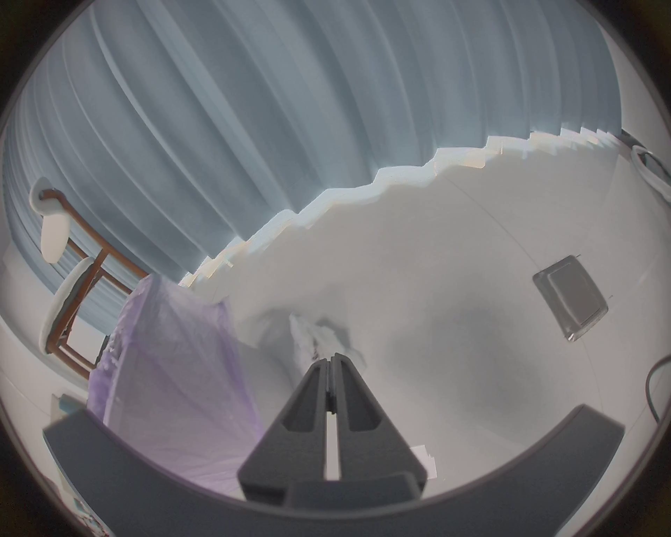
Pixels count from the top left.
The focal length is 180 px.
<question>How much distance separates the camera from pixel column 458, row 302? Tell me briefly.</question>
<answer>Roughly 22.9cm.</answer>
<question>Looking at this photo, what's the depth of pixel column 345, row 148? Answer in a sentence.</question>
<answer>Its depth is about 42.2cm.</answer>
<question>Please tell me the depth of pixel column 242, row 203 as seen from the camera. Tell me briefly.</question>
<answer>Somewhere near 54.2cm.</answer>
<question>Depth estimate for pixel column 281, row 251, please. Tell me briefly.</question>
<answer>Depth: 51.8cm.</answer>
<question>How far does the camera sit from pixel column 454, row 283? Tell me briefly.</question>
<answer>Depth: 24.9cm.</answer>
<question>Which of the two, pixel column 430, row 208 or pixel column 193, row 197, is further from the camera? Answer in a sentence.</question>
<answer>I'd go with pixel column 193, row 197.</answer>
